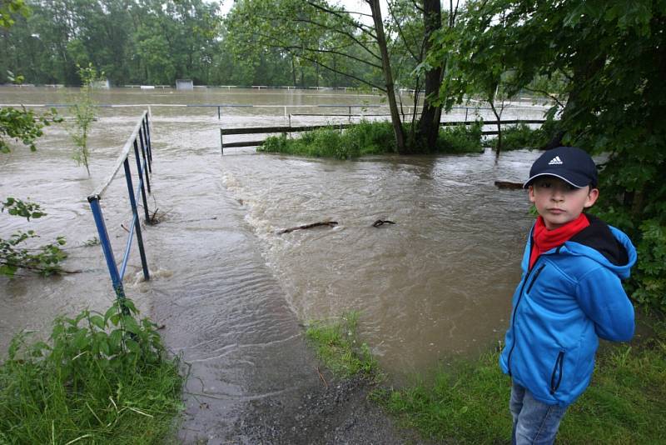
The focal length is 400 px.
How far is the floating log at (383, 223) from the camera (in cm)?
625.8
